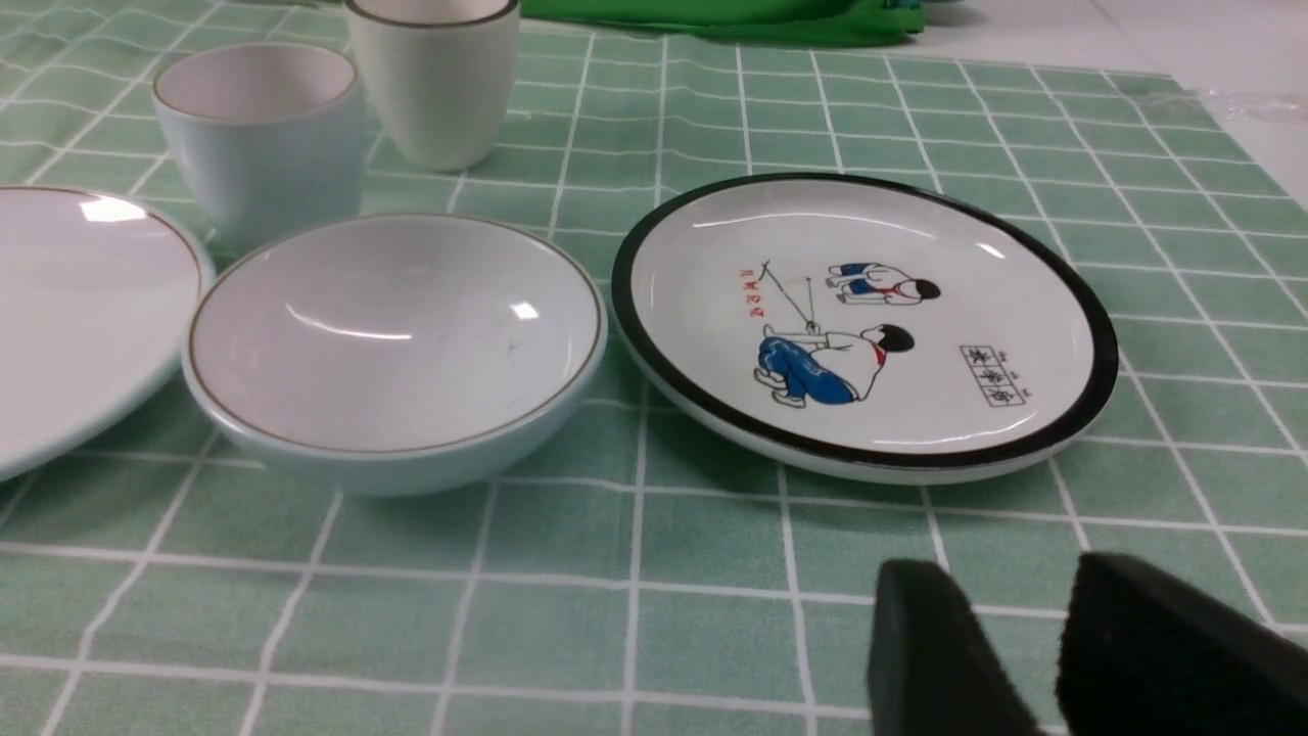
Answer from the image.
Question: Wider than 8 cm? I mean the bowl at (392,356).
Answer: yep

